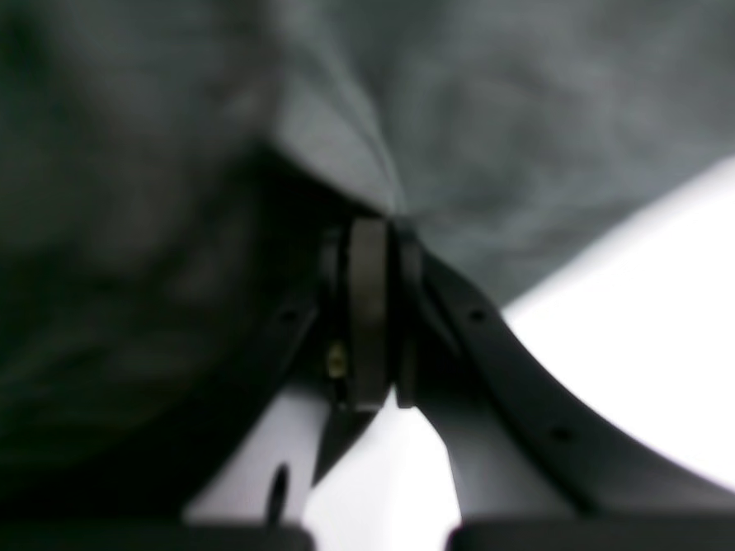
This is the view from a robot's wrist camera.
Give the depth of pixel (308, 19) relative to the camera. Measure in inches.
Looks like 5.3 in.

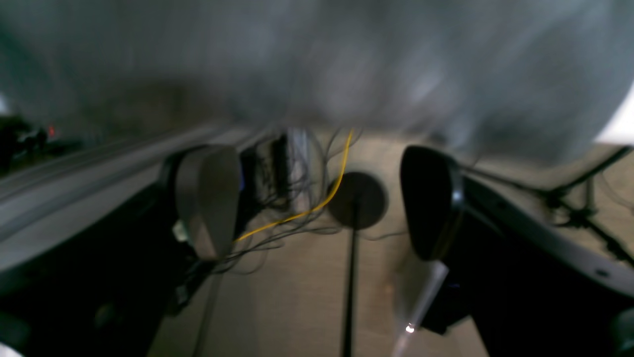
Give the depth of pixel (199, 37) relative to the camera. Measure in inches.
Looks like 4.8 in.

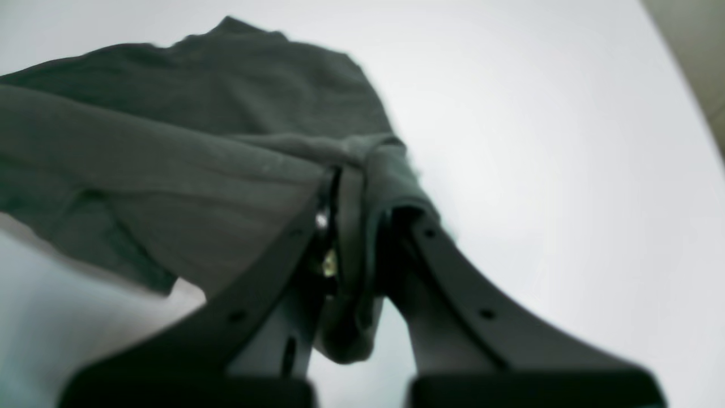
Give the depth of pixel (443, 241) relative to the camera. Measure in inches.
Looks like 3.2 in.

